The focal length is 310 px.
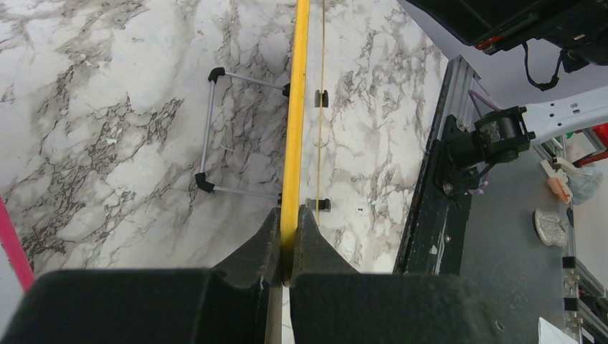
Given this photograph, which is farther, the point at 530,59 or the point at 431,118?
the point at 530,59

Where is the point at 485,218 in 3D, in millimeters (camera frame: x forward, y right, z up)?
(646, 374, -89)

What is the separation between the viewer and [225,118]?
1.262ft

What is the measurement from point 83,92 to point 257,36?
24.0 centimetres

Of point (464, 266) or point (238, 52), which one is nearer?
point (238, 52)

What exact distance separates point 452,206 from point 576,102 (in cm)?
24.7

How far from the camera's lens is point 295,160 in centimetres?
13.0

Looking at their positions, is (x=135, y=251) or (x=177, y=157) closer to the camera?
(x=135, y=251)

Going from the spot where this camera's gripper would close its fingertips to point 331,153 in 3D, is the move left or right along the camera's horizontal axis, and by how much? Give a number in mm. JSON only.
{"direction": "right", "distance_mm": 44}

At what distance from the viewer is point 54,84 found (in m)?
0.295

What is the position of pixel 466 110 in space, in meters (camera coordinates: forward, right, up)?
(0.713, 0.368, 0.150)

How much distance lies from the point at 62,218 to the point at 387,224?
40.7cm

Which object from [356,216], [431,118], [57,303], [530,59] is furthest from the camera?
[530,59]

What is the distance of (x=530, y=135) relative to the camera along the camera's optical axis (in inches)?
19.51

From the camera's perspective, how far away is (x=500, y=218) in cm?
67.7

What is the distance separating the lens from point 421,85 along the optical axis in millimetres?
657

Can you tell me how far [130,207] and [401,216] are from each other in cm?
39.1

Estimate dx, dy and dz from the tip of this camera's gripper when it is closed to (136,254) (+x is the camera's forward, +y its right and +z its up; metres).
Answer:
(0.145, -0.155, -0.057)

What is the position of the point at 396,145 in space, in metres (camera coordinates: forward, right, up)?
(0.554, 0.159, 0.053)

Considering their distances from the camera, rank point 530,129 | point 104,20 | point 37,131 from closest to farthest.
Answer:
point 37,131 < point 104,20 < point 530,129

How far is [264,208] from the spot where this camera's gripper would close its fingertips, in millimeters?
242

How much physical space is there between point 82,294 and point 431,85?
0.742 metres

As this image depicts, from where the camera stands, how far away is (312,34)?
51.4cm

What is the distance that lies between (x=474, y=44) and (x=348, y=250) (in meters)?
0.287

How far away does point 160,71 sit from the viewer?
35.6cm

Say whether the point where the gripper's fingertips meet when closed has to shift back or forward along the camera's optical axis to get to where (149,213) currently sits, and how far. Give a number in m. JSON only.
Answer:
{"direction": "forward", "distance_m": 0.161}

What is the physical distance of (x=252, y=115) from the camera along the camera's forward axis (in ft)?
1.339
